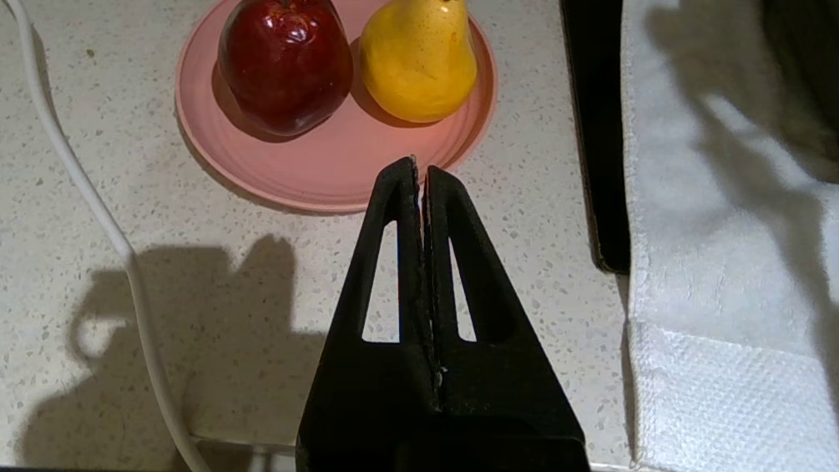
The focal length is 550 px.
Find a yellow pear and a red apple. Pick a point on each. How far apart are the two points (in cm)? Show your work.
Yellow pear: pixel (416, 55), depth ≈ 29.2 cm
Red apple: pixel (283, 44), depth ≈ 27.1 cm
Offset in the image plane ≈ 6.9 cm
Depth offset = 29.2 − 27.1 = 2.1 cm
Distance = √(offset in the image plane² + depth offset²) = √(6.9² + 2.1²) = 7.2 cm
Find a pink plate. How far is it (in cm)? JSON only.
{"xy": [310, 172], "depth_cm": 32.3}
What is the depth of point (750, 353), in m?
0.282
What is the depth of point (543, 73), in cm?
37.6
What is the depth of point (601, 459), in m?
0.261
